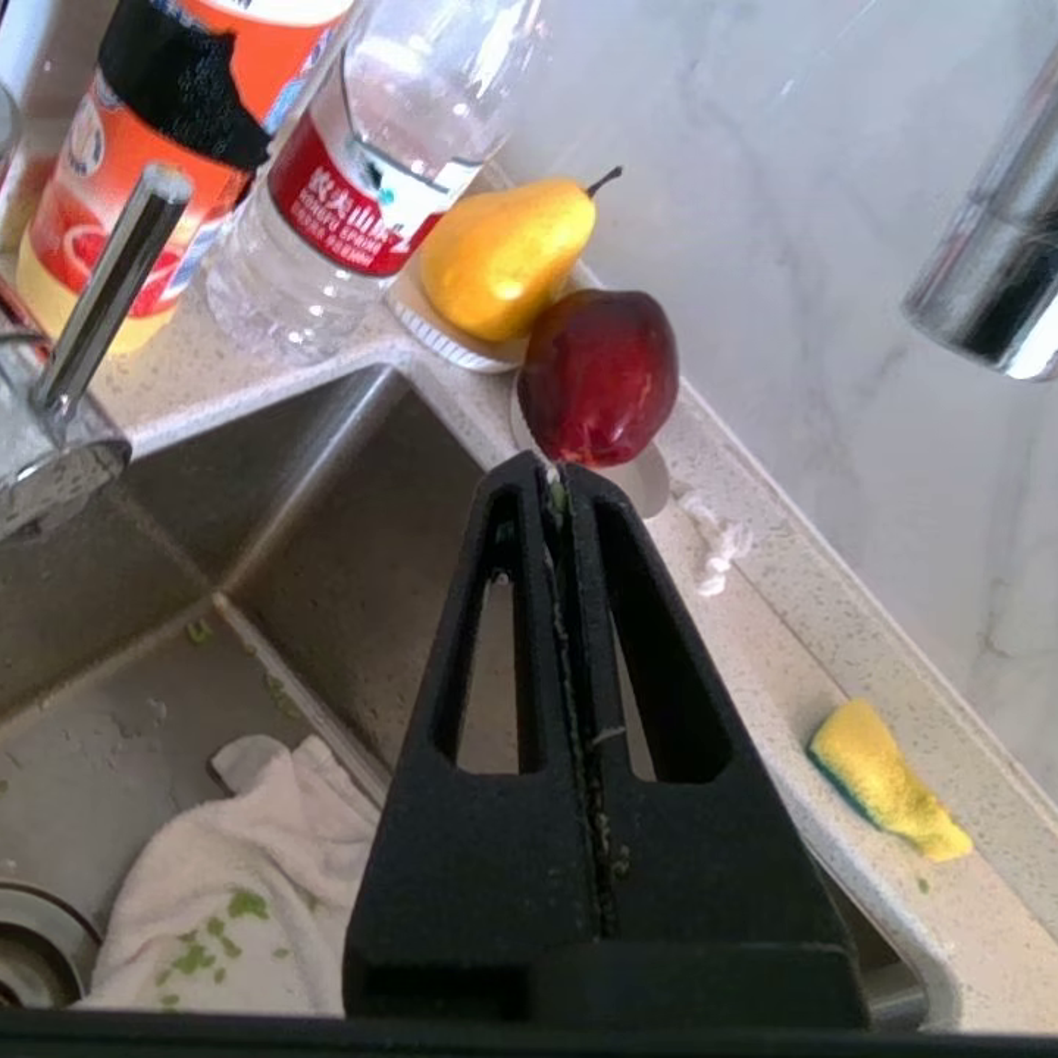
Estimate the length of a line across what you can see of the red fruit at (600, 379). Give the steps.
Physical span ~ 8.0 cm
Edge pixels: (516, 379), (679, 379)
Span in pixels = 679 - 516 = 163 px
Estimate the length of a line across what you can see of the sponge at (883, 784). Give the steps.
Physical span ~ 9.6 cm
Edge pixels: (829, 716), (945, 862)
Span in pixels = sqrt((945 - 829)**2 + (862 - 716)**2) = 186 px
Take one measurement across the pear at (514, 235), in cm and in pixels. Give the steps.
Physical span ~ 8.9 cm
Edge pixels: (447, 323), (560, 178)
Span in pixels = sqrt((560 - 447)**2 + (323 - 178)**2) = 184 px
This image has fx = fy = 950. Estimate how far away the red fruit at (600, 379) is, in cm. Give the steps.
Distance from the camera = focal length * physical span / span in pixels = 950 * 8.0 / 163 = 46.6 cm
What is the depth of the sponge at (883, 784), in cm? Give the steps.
Distance from the camera = focal length * physical span / span in pixels = 950 * 9.6 / 186 = 49.0 cm
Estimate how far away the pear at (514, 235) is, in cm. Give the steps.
Distance from the camera = focal length * physical span / span in pixels = 950 * 8.9 / 184 = 46.0 cm
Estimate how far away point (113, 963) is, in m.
0.420
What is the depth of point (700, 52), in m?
0.462
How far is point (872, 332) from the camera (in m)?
0.474
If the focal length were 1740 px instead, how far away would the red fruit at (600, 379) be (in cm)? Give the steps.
Distance from the camera = focal length * physical span / span in pixels = 1740 * 8.0 / 163 = 85.4 cm
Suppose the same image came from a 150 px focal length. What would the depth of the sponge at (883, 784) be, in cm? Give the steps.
Distance from the camera = focal length * physical span / span in pixels = 150 * 9.6 / 186 = 7.7 cm
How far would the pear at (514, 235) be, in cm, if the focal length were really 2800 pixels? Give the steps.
Distance from the camera = focal length * physical span / span in pixels = 2800 * 8.9 / 184 = 135.4 cm
